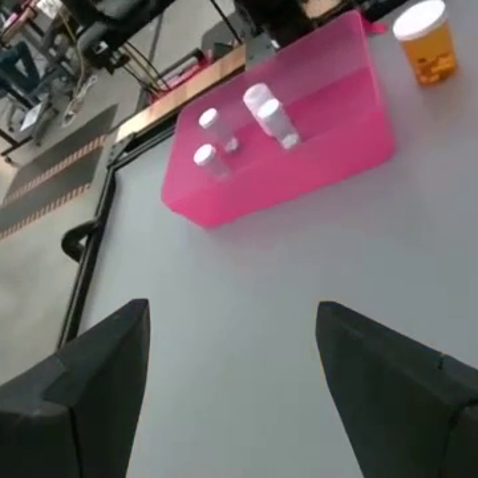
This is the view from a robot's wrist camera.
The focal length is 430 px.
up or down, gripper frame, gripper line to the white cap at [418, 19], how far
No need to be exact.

12 centimeters up

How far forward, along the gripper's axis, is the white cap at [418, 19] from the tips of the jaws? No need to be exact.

34 centimeters

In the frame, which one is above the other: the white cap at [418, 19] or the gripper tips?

the white cap at [418, 19]

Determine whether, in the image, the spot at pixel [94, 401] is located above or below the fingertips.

below

